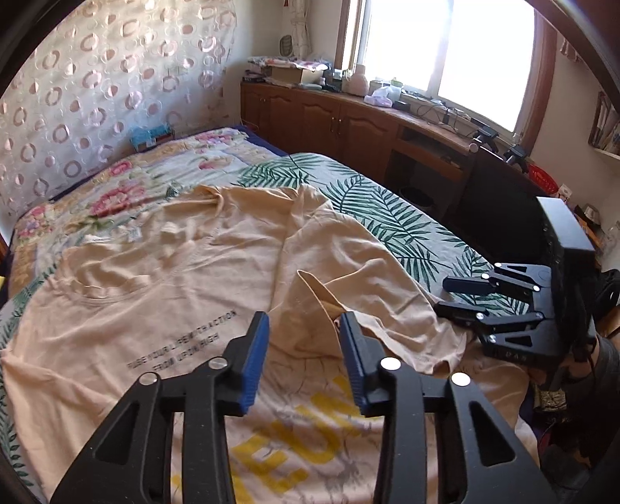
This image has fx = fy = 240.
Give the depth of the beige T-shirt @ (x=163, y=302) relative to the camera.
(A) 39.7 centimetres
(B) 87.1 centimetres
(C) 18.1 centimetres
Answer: C
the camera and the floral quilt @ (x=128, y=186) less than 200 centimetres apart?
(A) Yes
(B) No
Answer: A
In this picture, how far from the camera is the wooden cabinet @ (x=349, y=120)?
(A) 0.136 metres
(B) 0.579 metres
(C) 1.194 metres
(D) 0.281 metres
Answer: C
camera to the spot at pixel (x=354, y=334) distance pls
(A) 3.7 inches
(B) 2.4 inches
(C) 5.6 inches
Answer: A
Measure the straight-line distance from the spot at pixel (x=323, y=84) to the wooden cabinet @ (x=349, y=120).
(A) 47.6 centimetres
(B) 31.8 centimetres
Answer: A
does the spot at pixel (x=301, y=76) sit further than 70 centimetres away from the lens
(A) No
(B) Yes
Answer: B
